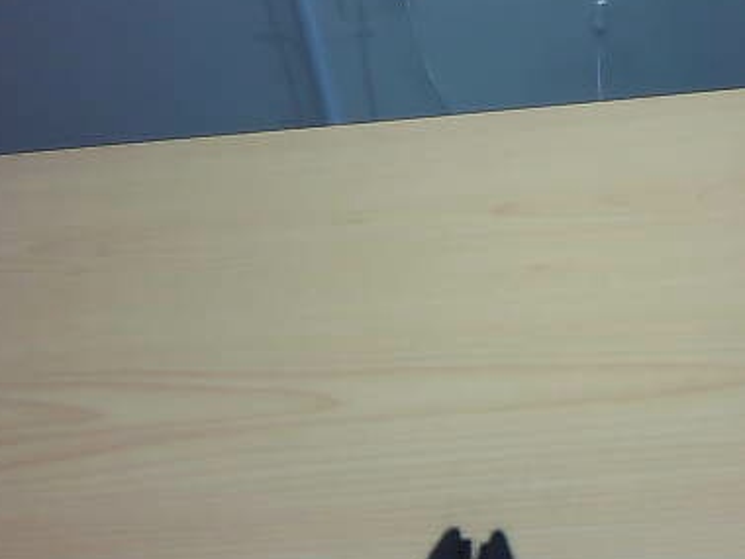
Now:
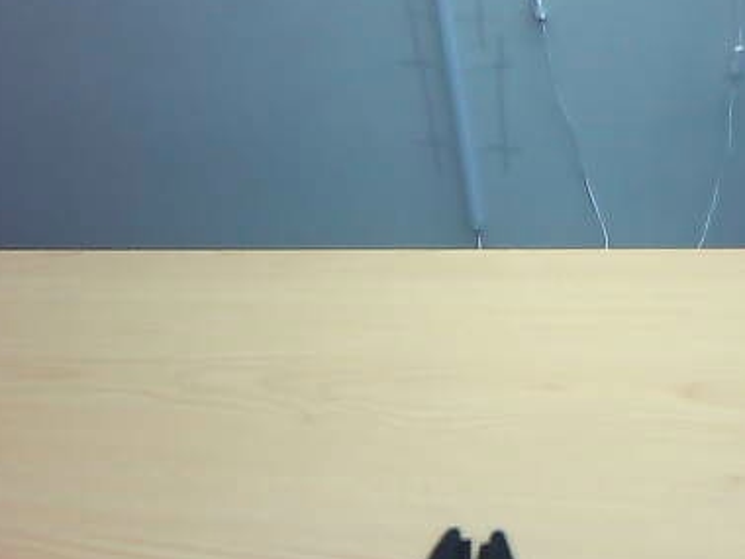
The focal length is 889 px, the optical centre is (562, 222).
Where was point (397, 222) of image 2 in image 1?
hidden
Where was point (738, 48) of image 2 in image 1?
[600, 2]
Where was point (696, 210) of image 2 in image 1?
hidden
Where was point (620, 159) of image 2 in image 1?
hidden
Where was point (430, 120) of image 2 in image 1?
[293, 95]
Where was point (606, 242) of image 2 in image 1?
hidden
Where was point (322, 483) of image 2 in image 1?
[87, 319]
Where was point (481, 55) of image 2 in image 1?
[341, 23]
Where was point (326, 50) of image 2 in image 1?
[175, 25]
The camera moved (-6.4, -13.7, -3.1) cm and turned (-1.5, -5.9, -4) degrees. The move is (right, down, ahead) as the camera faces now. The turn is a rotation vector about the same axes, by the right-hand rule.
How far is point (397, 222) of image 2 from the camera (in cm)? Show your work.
Match in image 1: hidden, so can't triangulate
Depth ~ 224.1 cm
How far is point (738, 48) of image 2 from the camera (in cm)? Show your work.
Match in image 1: (600, 2)
Lens distortion: small
Without the rotation = (600, 2) rotated by (1.5, 5.9, 4) degrees = (709, -19)
Disparity in y = -19 - 48 = -67 px
Pixels from centre = -19 - 222 = -241 px
Depth = (focal length * move down - pixels from centre * move ahead) / disparity = (889 * (-13.7) - (-241) * (-3.1)) / (-67) = (-12179.3 - 747.1) / (-67) = -12926.4 / (-67) = 192.9 cm
